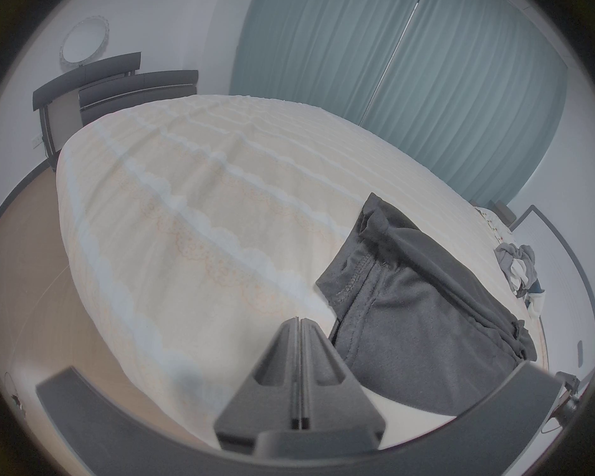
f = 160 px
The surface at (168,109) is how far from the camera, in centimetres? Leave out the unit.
23.8
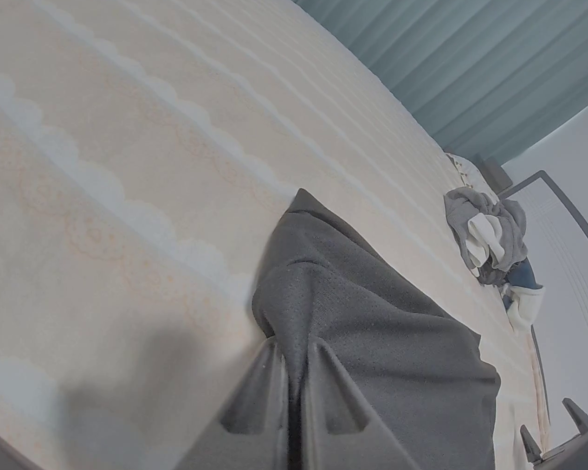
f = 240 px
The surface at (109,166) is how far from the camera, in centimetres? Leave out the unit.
8.9
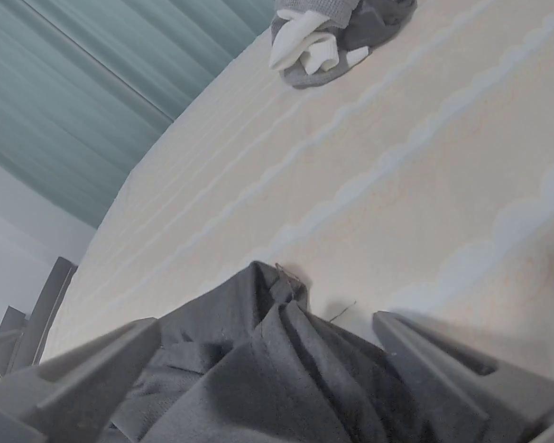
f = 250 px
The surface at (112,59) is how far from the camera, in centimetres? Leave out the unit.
113.4
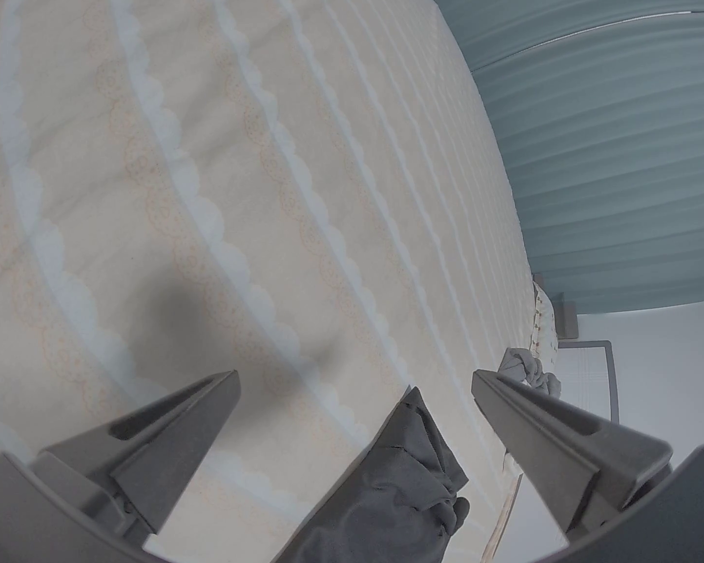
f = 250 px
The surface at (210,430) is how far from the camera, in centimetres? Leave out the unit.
7.4
